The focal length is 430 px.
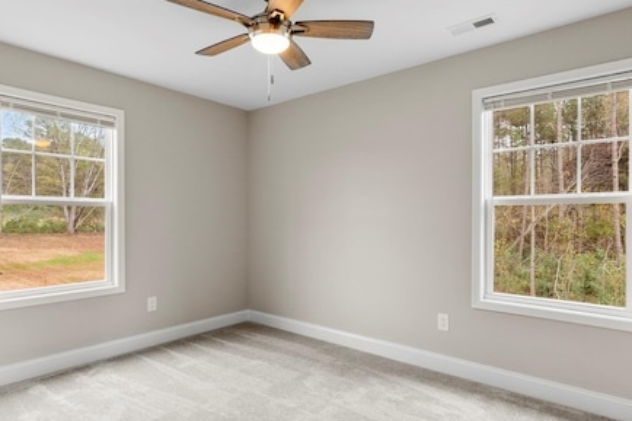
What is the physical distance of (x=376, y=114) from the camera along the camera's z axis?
378 cm

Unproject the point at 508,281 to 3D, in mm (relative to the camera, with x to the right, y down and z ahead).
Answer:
(1424, 523, 3179)

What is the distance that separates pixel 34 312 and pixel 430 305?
3.05 m

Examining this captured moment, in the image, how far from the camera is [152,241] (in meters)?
3.97

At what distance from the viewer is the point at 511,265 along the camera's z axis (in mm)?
3168

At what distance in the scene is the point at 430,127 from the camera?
3.44 metres

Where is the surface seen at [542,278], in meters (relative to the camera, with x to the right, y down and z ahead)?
(1.60, 0.48, 3.04)

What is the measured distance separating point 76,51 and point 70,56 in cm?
13

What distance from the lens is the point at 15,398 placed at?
2.82m

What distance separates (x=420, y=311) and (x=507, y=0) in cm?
231

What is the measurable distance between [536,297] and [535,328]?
0.74 ft

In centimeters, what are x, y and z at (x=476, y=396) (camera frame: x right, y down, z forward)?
(108, 125, 292)

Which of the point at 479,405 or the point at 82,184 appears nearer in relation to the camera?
the point at 479,405

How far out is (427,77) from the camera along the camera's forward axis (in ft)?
11.3

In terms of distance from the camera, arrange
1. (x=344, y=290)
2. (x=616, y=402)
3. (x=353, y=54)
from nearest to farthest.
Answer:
(x=616, y=402) → (x=353, y=54) → (x=344, y=290)

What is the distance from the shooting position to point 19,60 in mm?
3088

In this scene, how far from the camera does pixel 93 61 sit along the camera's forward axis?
3.38m

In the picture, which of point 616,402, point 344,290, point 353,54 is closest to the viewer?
point 616,402

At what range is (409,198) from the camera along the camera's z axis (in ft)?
11.7

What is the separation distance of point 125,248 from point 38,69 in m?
1.58

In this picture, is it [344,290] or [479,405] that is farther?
[344,290]

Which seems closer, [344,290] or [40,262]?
[40,262]

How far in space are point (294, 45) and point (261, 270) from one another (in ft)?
9.59
